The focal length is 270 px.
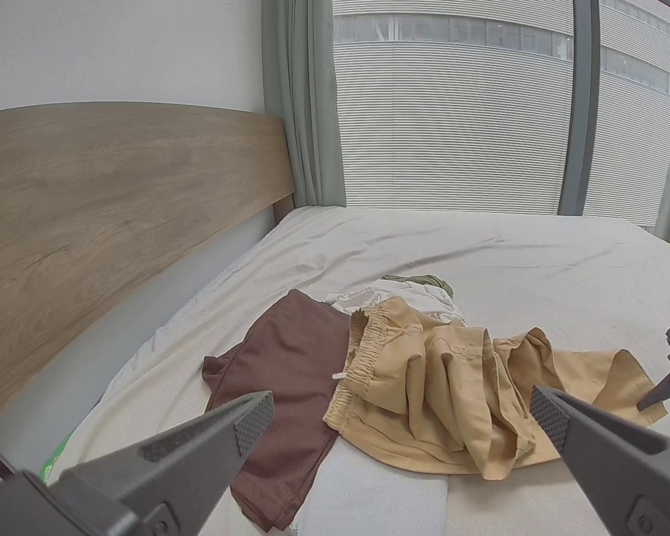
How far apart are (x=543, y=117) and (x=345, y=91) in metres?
1.117

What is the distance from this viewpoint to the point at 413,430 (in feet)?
0.914

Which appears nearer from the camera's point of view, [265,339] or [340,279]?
[265,339]

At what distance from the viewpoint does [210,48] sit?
781 mm

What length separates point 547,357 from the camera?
0.951ft

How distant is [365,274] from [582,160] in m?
1.401

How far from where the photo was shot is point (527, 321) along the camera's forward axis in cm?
48.5

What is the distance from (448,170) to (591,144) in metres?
0.841

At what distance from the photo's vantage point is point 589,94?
87.7cm

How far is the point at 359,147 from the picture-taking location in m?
1.398

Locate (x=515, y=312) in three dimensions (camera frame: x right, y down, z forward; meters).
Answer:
(0.391, 0.104, 0.518)

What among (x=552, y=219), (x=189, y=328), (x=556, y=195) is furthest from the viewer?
(x=556, y=195)

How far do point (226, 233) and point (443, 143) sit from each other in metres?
1.145

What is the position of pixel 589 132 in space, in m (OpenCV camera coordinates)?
(1.317, -0.735, 0.957)

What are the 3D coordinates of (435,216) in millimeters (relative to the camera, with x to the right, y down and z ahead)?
(468, -245, 1218)

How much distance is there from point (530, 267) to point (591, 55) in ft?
4.357

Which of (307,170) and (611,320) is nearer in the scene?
(611,320)

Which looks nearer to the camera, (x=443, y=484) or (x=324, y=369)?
(x=443, y=484)

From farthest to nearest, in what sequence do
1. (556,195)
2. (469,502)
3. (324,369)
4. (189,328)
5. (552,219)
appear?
1. (556,195)
2. (552,219)
3. (189,328)
4. (324,369)
5. (469,502)

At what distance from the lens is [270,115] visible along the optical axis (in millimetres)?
1157

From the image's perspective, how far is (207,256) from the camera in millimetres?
862

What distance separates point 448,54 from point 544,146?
2.456 ft

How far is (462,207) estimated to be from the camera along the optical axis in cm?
141.4
